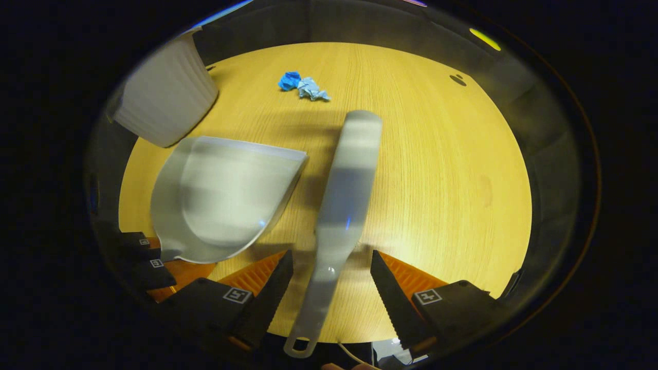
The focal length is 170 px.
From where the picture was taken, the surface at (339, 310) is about 14.5 centimetres away.
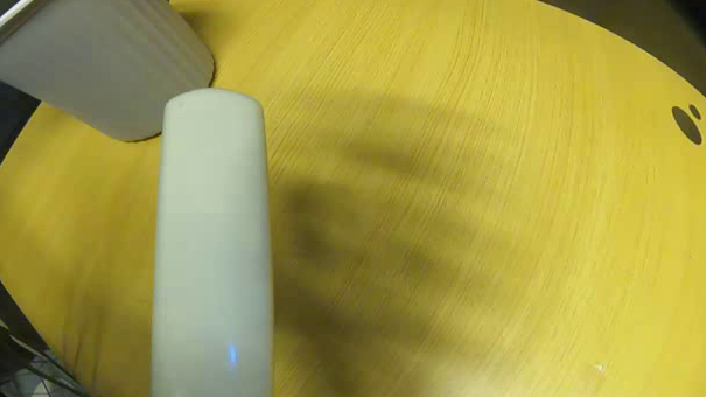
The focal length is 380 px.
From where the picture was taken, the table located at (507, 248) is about 25.9 centimetres away.
